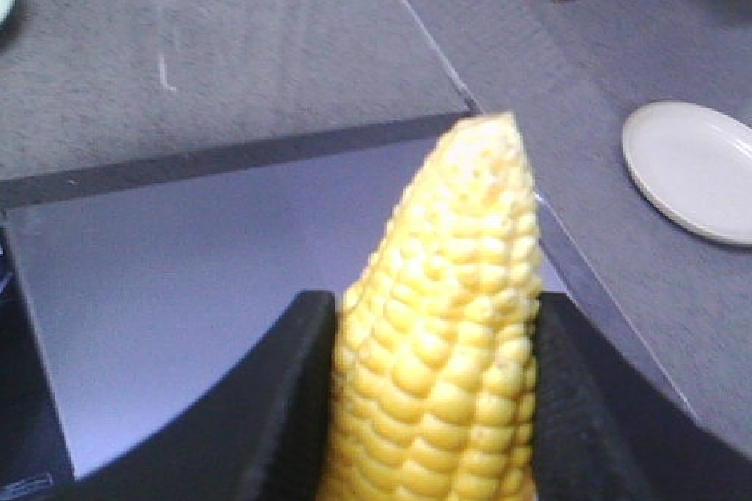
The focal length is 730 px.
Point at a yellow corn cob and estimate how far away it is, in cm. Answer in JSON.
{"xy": [427, 463], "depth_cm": 10.3}
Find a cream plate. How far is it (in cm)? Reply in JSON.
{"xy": [703, 167], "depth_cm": 82.5}
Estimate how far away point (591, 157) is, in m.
0.81
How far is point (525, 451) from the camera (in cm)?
11.1
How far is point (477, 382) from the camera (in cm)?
10.4
